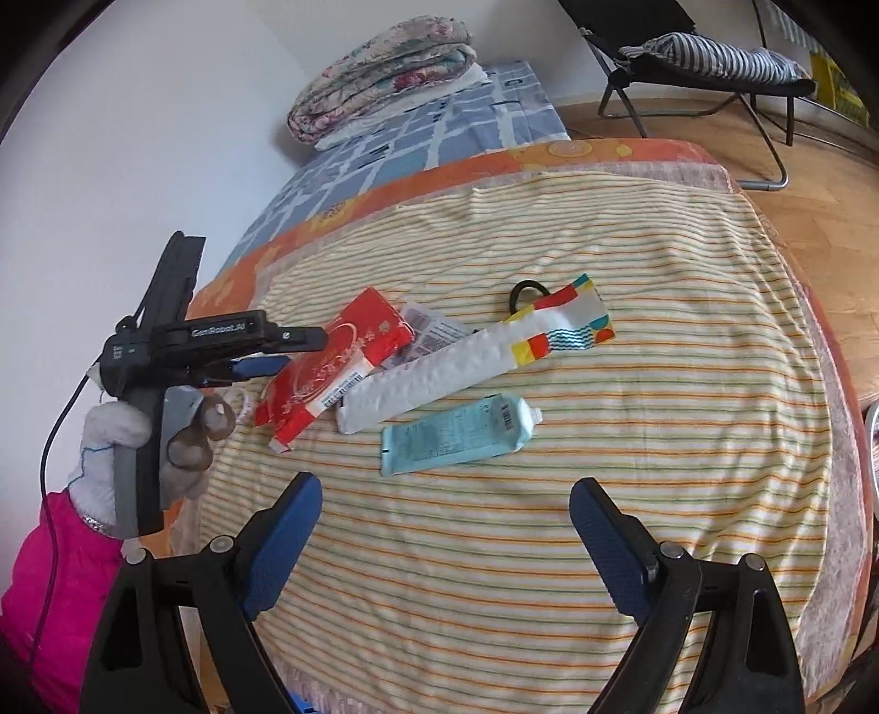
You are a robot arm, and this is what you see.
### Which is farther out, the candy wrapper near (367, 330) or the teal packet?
the candy wrapper

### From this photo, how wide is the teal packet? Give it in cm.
about 3.4 centimetres

